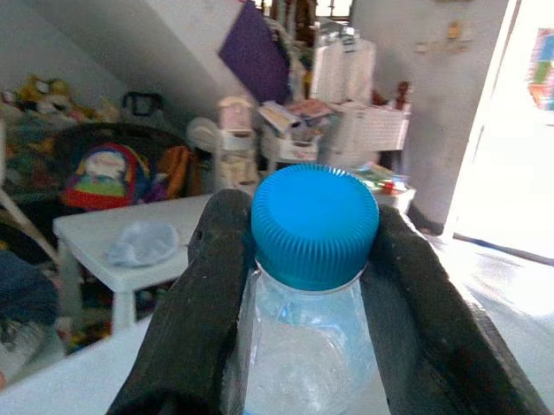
Give me the range from the camera to the blue cap at pixel (313, 224). (Unit: centimeters) Return JSON. Answer: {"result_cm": 7.8}
Depth ordering question: the point at (287, 324) in front of the point at (42, 330) relative to the camera? Return JSON. Answer: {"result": true}
I need to know which of the point at (111, 191) and the point at (297, 273) is farther from the camera. Return JSON. Answer: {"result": "point at (111, 191)"}
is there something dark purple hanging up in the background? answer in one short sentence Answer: yes, there's something dark purple hanging up near the top.
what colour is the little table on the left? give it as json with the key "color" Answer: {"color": "white"}
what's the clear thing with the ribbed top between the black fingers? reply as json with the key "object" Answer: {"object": "bottle"}
